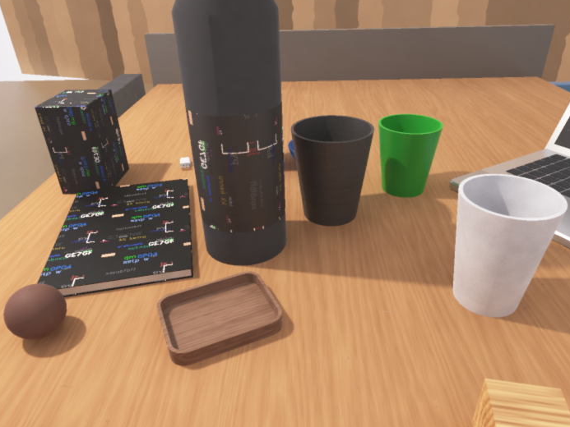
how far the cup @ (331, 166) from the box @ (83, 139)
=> 320 millimeters
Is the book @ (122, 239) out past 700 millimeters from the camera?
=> no
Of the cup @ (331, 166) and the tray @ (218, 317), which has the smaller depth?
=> the tray
